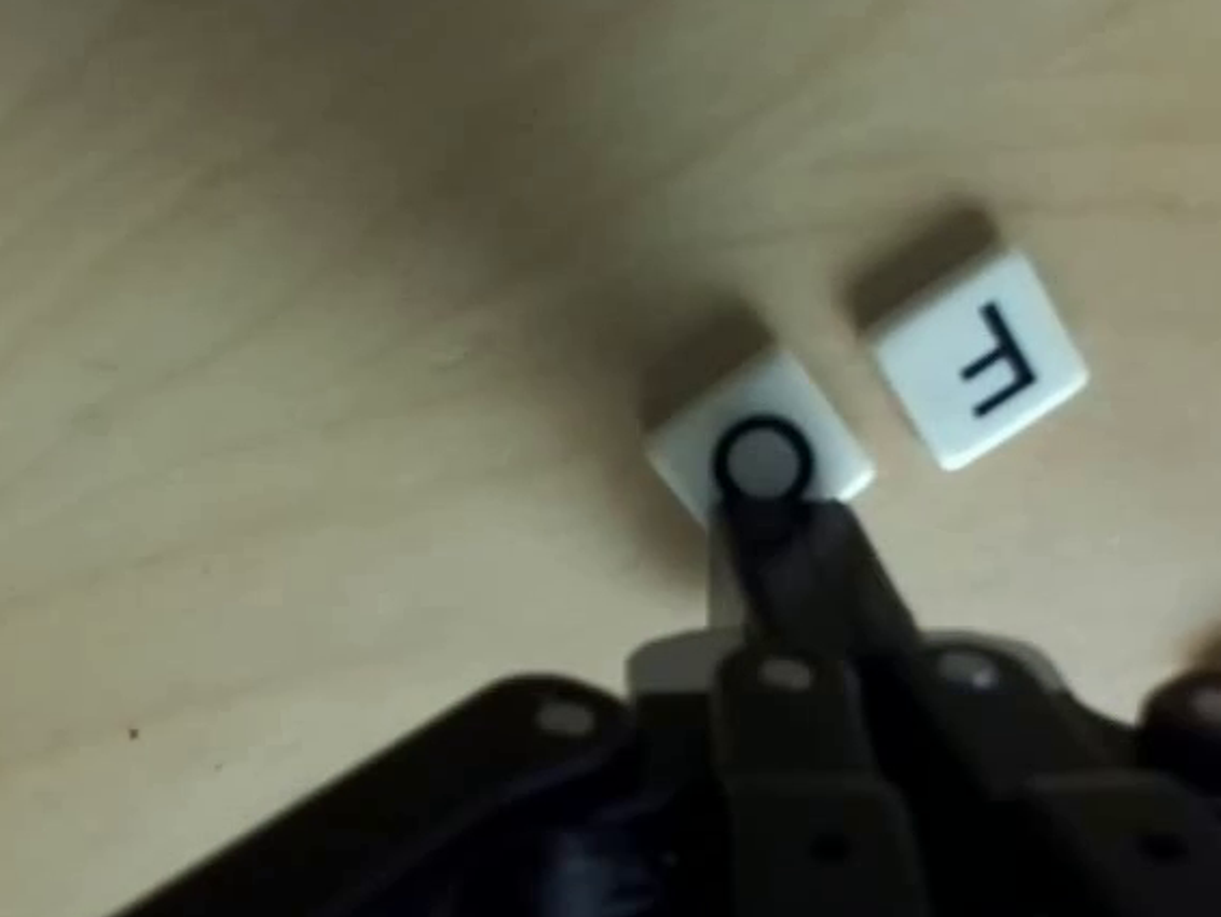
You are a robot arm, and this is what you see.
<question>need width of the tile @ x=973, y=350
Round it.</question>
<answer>That'd be about 2 cm.</answer>
